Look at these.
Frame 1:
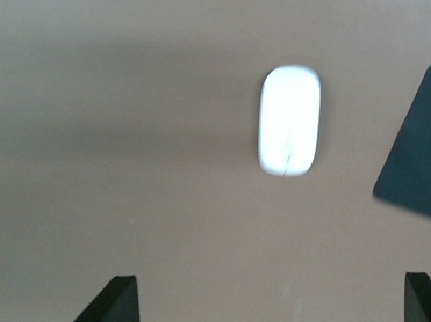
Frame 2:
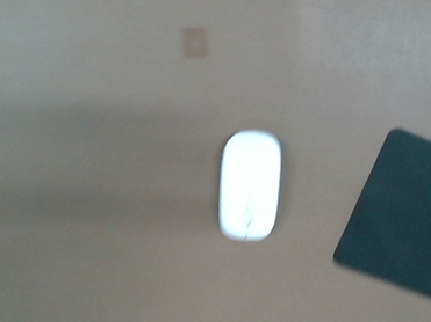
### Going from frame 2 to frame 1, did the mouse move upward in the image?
yes

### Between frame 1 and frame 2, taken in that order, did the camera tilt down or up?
up

